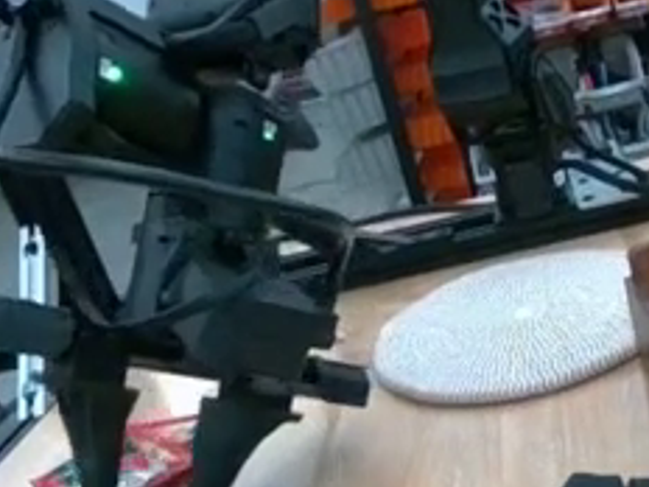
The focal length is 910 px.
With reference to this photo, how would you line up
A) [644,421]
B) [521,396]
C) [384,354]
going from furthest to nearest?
[384,354], [521,396], [644,421]

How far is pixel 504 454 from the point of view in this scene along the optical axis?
1.388 ft

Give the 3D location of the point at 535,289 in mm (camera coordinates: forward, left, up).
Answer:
(591, -140, -30)

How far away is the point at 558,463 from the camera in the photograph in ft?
1.311

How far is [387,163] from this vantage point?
2.781 meters

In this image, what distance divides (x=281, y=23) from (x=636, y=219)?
35.5 centimetres

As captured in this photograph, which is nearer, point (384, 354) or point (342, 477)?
point (342, 477)

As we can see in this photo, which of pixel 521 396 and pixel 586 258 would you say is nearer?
pixel 521 396

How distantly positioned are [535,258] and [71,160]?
360 mm

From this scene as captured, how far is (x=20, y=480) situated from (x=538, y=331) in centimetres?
31.2

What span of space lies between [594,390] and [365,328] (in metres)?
0.213

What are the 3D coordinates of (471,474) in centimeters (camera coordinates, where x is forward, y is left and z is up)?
(41.6, -6.8, -10.8)

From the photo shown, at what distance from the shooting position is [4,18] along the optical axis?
1.391 ft

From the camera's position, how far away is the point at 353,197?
9.522ft

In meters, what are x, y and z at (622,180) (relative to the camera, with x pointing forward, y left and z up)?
(0.699, -0.235, 0.052)

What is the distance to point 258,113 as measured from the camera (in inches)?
17.60

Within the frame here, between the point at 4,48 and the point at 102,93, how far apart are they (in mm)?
49

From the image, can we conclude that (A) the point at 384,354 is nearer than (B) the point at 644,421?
No

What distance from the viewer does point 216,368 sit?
0.421 m

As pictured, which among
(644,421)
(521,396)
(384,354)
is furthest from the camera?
(384,354)

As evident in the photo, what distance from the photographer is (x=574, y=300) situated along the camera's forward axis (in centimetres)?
55.3

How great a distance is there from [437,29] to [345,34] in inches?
82.72

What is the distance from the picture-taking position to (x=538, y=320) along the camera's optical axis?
0.545 metres
